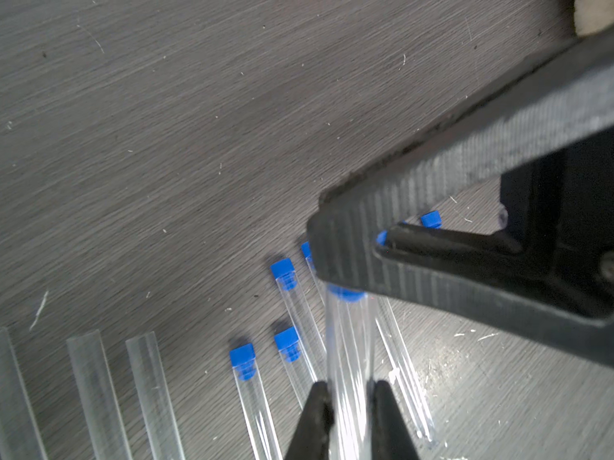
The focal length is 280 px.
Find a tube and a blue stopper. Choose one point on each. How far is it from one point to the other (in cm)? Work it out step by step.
Tube: at (86, 350), depth ~ 17.5 cm
Blue stopper: at (242, 356), depth ~ 18.5 cm
Gap in the image plane ~ 9.5 cm
Depth gap = 18.5 - 17.5 = 1.0 cm
Straight-line distance = sqrt(gap in the image plane**2 + depth gap**2) = sqrt(9.5**2 + 1.0**2) = 9.6 cm
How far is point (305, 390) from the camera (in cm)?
19.8
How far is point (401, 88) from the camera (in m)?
0.27
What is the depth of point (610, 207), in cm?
5.6
